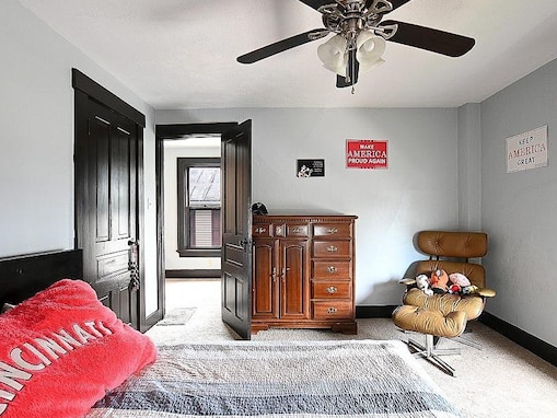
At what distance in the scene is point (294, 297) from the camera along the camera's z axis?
148 inches

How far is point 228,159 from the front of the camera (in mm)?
3972

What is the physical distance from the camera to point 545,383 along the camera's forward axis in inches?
99.9

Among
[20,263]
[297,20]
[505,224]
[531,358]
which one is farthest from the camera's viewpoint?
[505,224]

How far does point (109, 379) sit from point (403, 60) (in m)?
2.84

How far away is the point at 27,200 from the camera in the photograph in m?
2.16

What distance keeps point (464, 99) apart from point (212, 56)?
106 inches

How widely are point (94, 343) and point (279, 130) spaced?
3.38m

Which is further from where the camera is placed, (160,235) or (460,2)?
(160,235)

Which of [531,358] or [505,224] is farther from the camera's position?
[505,224]

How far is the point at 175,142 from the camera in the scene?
660cm

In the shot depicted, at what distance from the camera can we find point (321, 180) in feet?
13.9

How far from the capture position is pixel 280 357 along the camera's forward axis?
4.80 ft

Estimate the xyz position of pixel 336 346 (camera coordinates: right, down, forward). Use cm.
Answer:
(25, 58, 157)

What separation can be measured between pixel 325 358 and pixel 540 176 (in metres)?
2.74

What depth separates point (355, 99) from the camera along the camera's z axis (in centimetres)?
392

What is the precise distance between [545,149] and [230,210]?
288cm

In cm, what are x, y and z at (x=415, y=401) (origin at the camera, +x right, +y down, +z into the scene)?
(42, 59, 112)

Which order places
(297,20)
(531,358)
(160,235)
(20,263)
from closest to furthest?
1. (20,263)
2. (297,20)
3. (531,358)
4. (160,235)

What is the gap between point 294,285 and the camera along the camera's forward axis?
3.76 metres

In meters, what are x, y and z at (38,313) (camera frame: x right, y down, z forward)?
(-0.78, 0.34, 1.24)

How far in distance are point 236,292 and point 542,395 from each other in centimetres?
256
